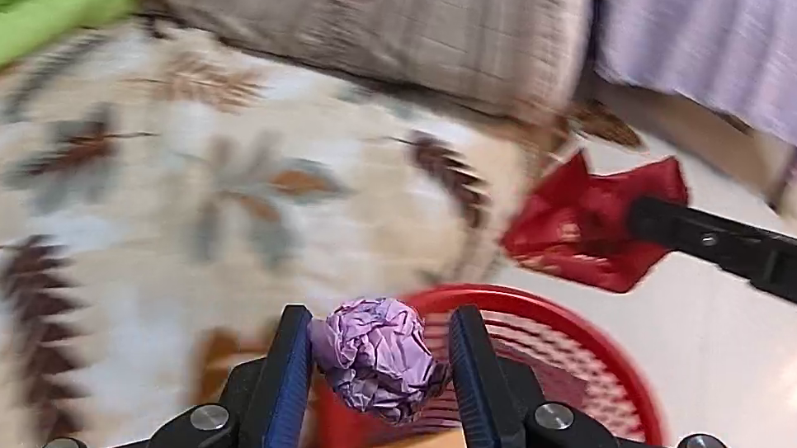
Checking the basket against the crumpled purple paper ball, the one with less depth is the crumpled purple paper ball.
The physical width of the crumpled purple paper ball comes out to 0.9 inches.
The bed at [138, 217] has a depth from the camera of 13.2 inches.
